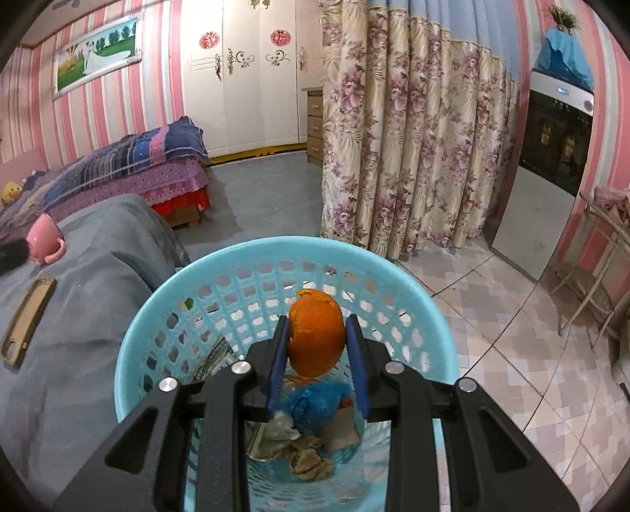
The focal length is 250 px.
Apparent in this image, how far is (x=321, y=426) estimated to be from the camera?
0.262 metres

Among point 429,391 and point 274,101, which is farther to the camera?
point 274,101

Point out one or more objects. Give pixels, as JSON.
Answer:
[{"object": "light blue mesh basket", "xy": [276, 251]}, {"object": "metal rack", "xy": [603, 251]}]

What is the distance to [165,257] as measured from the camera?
0.367 metres

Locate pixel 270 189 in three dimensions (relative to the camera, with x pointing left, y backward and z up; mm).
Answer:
(318, -1713, 482)

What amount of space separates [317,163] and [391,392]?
2258 mm

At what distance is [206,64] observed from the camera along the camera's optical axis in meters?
1.685

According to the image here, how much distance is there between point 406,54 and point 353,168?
39.8 cm

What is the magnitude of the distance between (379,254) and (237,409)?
87.0cm

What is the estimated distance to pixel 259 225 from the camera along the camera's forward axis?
129.8cm

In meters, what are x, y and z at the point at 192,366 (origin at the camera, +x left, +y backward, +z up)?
(0.125, -0.210, -0.112)

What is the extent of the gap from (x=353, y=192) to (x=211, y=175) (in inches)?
69.37

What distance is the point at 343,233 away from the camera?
0.799m

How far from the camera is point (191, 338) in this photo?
0.215 metres

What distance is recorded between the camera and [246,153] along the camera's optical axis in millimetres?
2437

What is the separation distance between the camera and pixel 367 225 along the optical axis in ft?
2.701

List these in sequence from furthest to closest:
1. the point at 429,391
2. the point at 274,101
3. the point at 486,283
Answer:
the point at 274,101 > the point at 486,283 > the point at 429,391

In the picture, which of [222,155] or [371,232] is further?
[222,155]
